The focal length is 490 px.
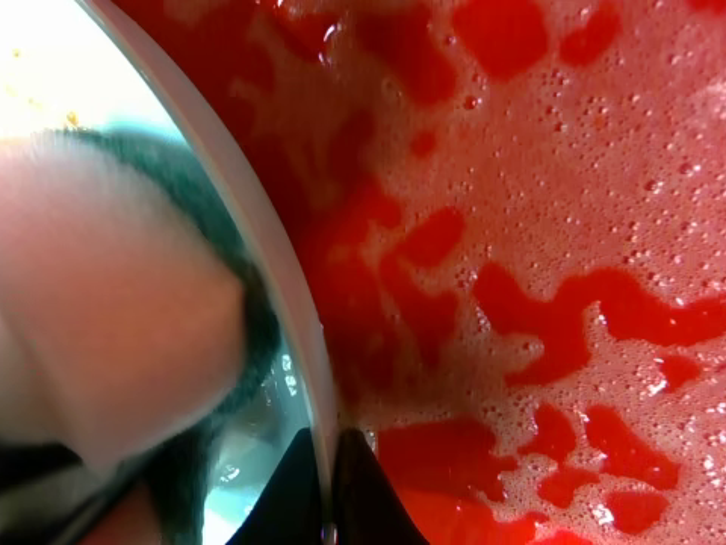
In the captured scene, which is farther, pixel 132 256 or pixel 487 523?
pixel 487 523

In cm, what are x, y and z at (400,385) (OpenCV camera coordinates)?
(0.6, 2.0, 8.7)

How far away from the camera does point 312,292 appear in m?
0.087

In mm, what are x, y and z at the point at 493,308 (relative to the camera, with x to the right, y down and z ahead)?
(20, 5, 76)

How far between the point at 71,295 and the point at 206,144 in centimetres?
3.1

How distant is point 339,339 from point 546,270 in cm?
3.7

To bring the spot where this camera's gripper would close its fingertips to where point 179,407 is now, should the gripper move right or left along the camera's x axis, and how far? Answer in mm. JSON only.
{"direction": "left", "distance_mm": 19}

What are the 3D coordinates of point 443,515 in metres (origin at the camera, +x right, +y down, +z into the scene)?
(0.015, 0.046, 0.094)

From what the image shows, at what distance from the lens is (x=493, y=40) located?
0.063 metres

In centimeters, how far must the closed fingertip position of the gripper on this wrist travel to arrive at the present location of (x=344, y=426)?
0.6

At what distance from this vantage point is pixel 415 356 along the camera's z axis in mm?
84

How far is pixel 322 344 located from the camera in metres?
0.089

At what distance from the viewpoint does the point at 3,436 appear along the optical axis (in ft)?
0.199

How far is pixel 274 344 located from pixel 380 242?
0.088 feet

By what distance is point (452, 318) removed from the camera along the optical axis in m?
0.079

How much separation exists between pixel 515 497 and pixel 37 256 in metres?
0.084

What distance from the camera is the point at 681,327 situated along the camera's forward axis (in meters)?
0.067

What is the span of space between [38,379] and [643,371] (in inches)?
3.16

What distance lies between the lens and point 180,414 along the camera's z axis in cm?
7.0

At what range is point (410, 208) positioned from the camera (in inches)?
2.97

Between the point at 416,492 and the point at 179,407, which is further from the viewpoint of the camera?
the point at 416,492

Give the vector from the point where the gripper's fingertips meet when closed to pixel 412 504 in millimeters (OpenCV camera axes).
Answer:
(16, 10, 1)

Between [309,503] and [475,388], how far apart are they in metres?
0.033

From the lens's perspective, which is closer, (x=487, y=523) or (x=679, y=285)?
(x=679, y=285)
